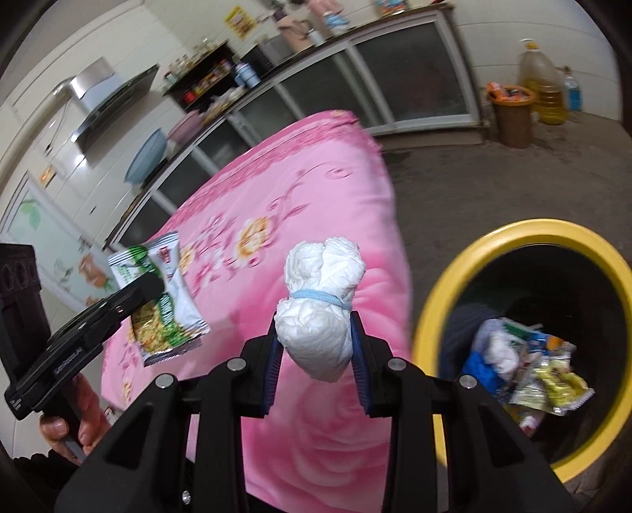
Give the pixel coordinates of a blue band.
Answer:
(313, 294)

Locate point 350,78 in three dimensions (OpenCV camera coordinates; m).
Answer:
(0.179, -0.922, 1.001)

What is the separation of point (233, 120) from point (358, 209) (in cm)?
190.0

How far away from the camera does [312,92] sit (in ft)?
3.909

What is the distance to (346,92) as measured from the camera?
1.097 meters

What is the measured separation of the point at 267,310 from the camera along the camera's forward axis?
0.843ft

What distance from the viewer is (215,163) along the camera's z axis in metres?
1.749

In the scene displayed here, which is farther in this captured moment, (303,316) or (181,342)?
(181,342)

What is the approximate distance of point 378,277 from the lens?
0.750ft

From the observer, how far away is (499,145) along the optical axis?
0.859m

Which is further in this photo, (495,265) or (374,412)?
(495,265)

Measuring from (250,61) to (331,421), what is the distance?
79.53 inches

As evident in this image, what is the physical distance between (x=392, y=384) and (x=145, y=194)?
1868 millimetres

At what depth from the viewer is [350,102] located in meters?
1.152

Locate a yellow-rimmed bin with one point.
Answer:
(525,237)

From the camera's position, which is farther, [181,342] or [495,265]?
[495,265]

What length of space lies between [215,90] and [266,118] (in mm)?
1011

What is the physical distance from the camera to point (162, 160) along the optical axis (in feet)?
5.326

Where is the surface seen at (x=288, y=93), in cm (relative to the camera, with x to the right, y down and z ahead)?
(-17.0, -101.7, 126.2)
